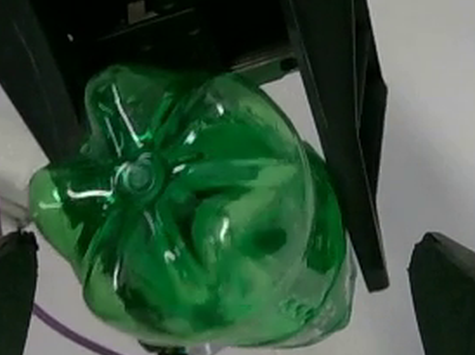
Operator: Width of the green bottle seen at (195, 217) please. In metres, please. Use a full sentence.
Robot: From the image, the width of the green bottle seen at (195, 217) is estimated at 0.075 m.
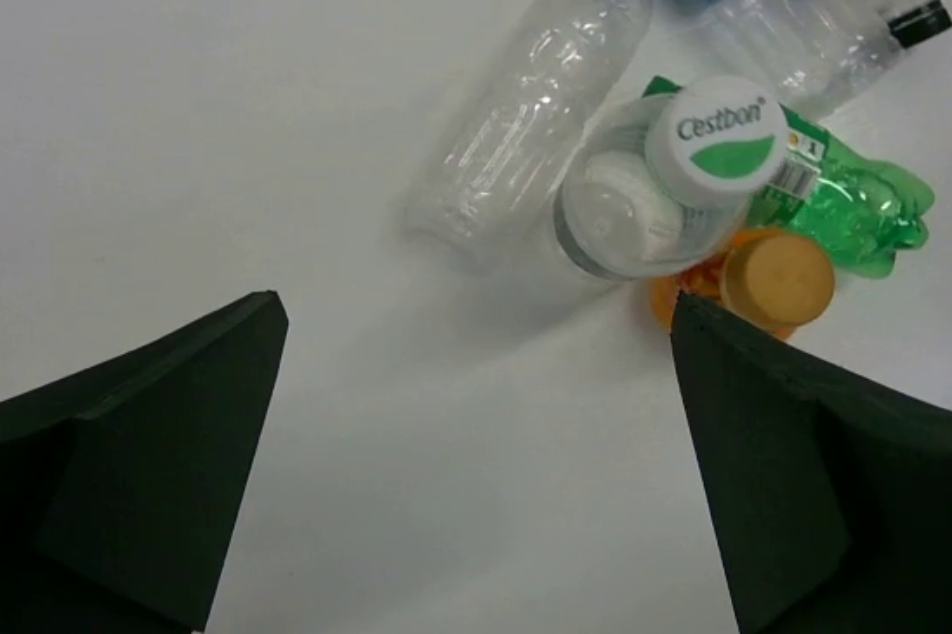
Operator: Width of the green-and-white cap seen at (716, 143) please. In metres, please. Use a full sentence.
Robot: From the image, the width of the green-and-white cap seen at (716, 143) is estimated at 0.035 m.
